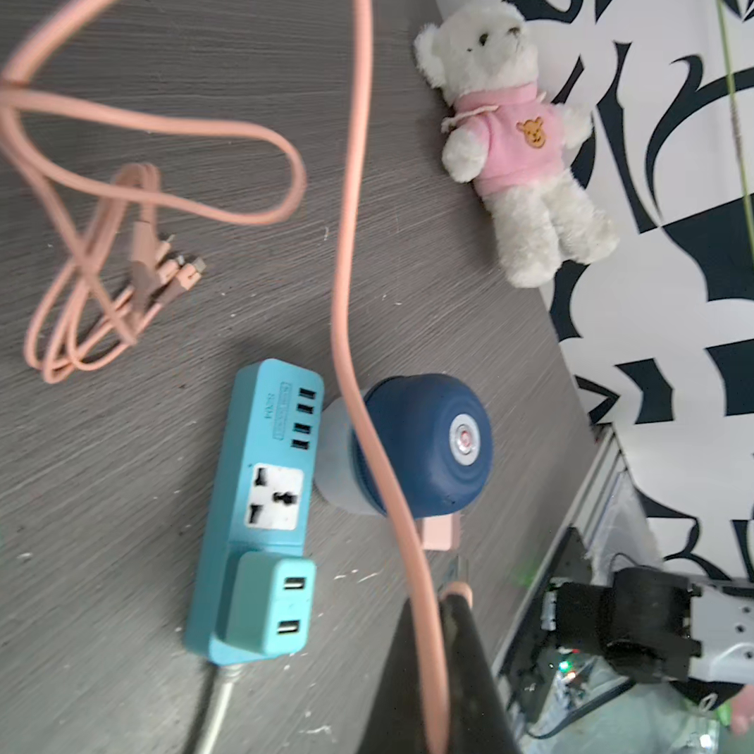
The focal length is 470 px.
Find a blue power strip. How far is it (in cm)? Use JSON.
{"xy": [256, 576], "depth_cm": 23.0}
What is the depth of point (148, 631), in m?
0.25
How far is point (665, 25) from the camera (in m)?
0.54
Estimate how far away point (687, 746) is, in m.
0.71
